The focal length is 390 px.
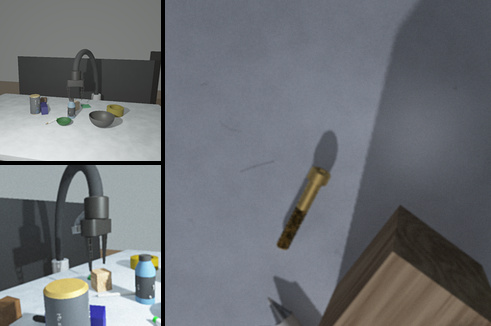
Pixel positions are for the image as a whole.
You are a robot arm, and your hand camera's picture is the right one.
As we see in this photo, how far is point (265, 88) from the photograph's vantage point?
0.599 ft

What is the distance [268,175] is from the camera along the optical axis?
0.188 meters

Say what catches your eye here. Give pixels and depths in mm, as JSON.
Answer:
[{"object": "bolt", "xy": [304, 206], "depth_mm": 179}, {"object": "block", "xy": [407, 316], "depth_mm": 123}]

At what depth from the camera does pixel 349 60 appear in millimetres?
172

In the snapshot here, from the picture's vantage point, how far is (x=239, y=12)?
180mm

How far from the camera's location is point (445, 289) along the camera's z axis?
119mm
